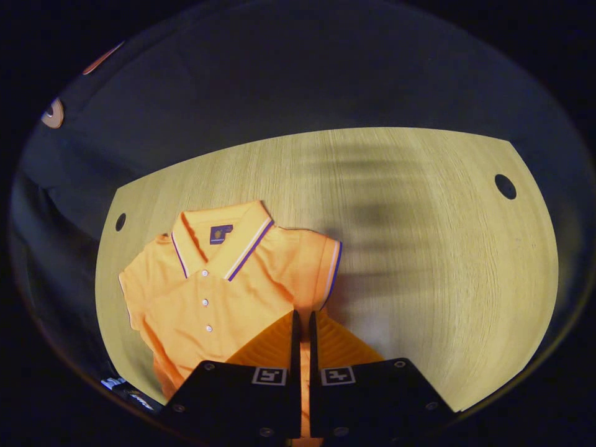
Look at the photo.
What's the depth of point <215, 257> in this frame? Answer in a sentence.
The distance from the camera to point <215, 257> is 24.5 centimeters.
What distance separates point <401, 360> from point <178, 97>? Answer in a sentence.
distance from point <401, 360> to point <178, 97> is roughly 39.3 centimeters
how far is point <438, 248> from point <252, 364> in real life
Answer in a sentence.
From point <252, 364> to point <438, 248> it is 22.5 centimeters.
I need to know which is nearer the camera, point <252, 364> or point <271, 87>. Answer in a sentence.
Out of point <252, 364> and point <271, 87>, closest to the camera is point <252, 364>.
